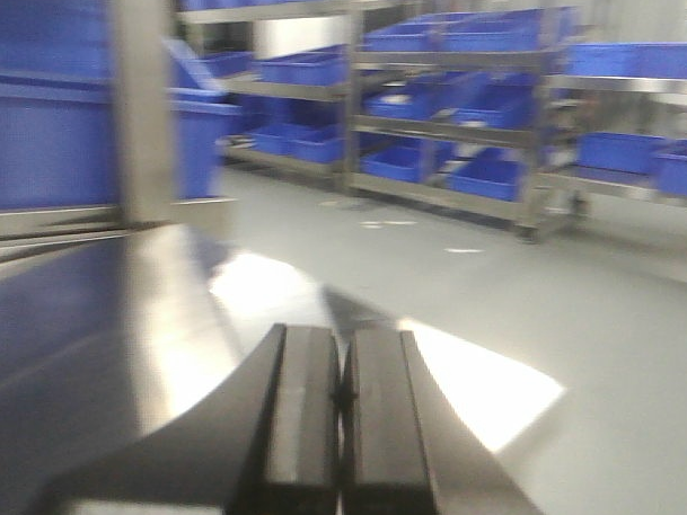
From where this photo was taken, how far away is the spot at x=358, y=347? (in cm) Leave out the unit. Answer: 10.6
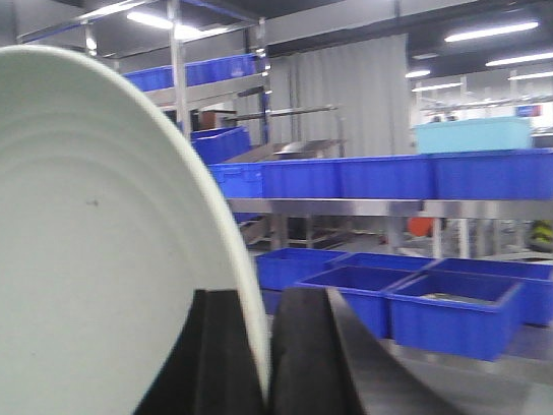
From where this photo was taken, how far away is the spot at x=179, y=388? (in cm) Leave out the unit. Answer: 8.3
